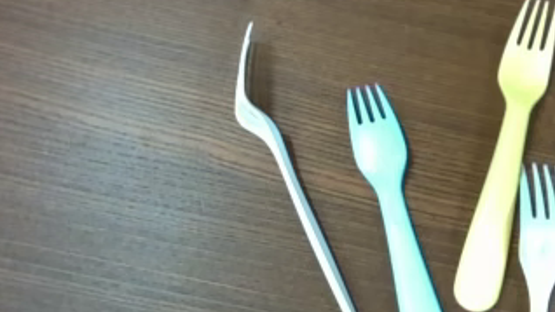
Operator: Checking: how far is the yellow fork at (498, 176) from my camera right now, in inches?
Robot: 10.4
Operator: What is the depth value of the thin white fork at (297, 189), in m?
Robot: 0.279
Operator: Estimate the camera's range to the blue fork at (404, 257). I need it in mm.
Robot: 263
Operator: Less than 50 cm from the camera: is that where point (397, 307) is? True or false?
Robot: True
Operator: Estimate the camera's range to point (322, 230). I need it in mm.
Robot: 277
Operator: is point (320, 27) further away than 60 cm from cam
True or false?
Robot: False
